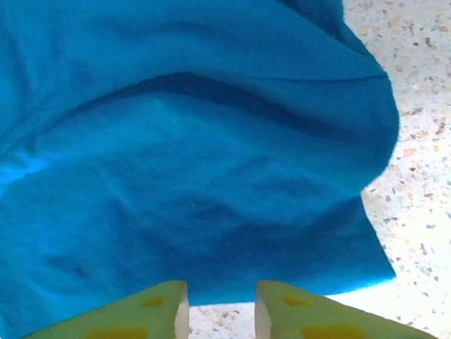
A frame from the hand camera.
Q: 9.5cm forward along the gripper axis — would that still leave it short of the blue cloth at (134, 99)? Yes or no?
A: no
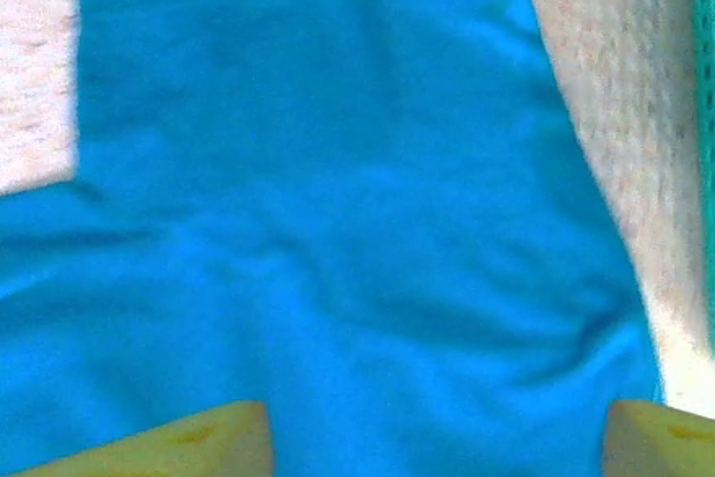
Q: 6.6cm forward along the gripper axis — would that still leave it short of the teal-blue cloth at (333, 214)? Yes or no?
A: yes
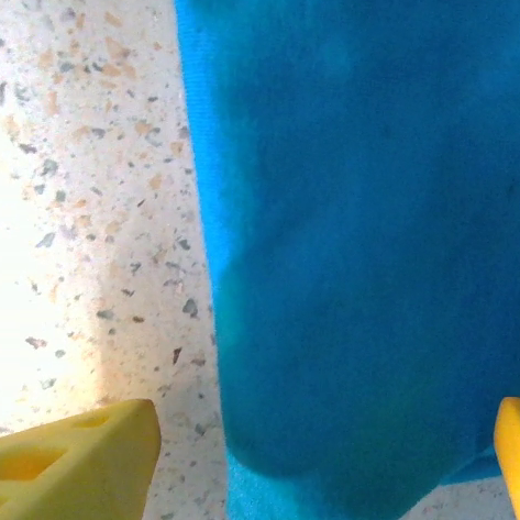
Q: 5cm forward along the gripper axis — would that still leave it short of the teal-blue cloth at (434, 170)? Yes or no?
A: no
